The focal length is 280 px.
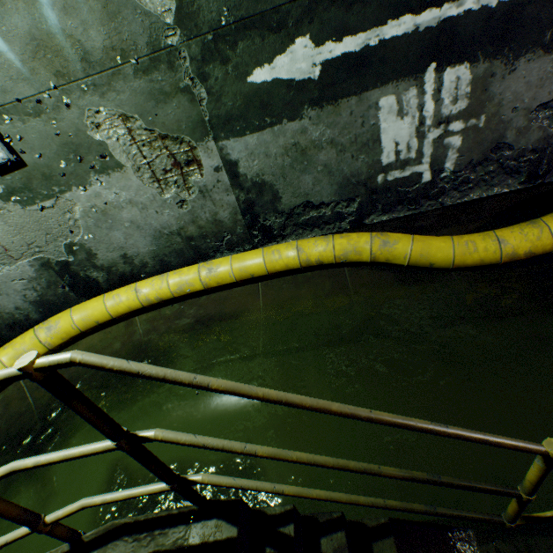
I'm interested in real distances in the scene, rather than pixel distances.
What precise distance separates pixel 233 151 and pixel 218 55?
3.10 ft

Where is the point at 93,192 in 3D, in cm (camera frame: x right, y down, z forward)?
(-234, -108, 360)

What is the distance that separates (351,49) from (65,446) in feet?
17.6

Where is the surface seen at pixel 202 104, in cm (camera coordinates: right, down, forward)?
(-83, -193, 315)

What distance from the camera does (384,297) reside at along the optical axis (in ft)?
11.7

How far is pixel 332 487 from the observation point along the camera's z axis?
7.48ft

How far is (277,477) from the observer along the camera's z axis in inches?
96.0

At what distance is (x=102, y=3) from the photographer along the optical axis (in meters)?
2.48

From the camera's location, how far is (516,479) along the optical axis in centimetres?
203

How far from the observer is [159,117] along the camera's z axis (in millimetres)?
3207

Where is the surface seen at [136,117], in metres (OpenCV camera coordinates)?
(-1.60, -1.81, 3.19)

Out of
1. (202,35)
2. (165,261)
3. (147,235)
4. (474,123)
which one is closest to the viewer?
(202,35)

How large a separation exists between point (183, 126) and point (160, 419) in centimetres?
339

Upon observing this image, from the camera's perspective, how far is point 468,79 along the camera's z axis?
3.01 meters

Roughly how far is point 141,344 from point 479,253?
4.51 metres

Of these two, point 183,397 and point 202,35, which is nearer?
point 202,35

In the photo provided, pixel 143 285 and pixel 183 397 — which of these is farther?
pixel 143 285

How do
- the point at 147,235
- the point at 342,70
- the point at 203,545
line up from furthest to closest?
the point at 147,235, the point at 342,70, the point at 203,545

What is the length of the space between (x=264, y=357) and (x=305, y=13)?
11.9 feet

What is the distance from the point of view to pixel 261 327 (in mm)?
3756

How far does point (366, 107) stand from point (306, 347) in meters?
2.84

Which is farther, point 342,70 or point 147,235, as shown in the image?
point 147,235

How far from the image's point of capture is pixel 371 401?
274cm
